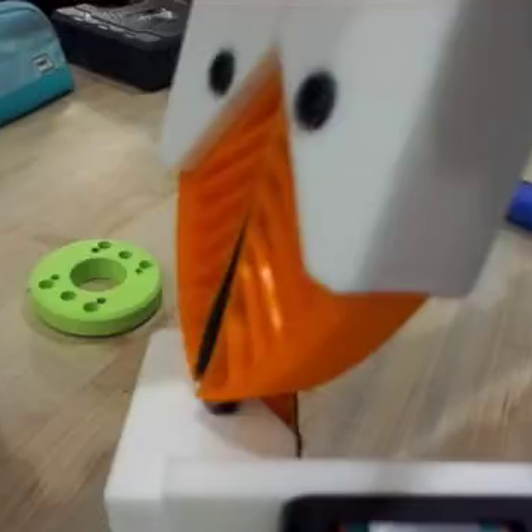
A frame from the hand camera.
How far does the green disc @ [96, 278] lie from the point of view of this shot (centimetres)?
approx. 40.6cm
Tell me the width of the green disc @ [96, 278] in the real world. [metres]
approx. 0.086m
